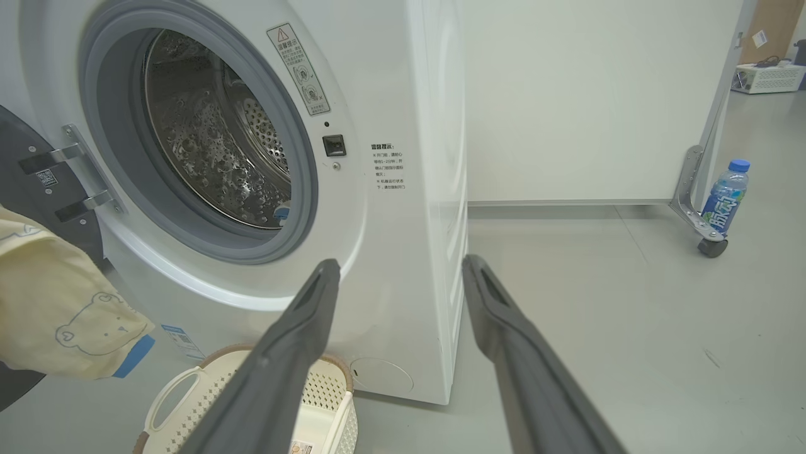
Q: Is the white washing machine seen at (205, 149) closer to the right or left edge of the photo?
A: left
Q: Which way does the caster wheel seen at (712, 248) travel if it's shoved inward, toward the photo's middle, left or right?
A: left
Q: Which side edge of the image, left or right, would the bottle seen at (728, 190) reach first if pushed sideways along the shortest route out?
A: right
